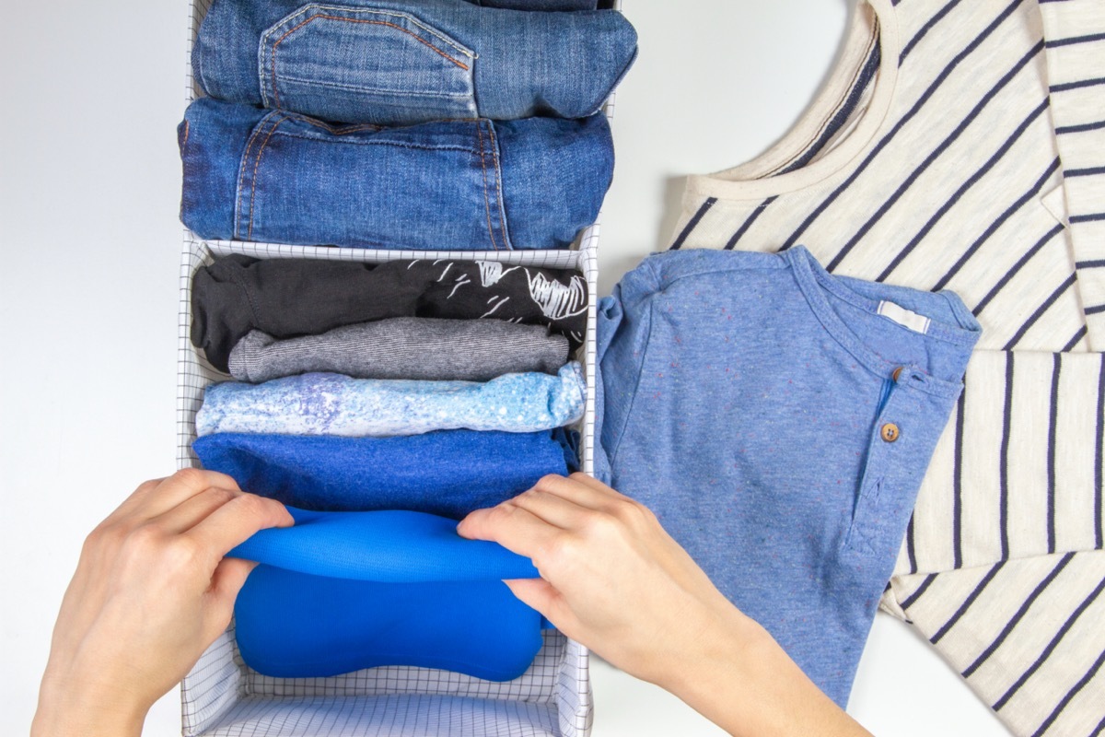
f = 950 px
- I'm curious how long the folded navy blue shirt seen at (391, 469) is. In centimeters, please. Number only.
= 22.0
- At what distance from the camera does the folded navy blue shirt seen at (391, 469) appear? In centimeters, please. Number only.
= 55.8
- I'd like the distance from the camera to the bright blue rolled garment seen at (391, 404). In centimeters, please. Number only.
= 54.7
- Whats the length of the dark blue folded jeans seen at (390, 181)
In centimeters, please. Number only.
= 25.1
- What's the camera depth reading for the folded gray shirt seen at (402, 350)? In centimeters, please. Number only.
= 56.3
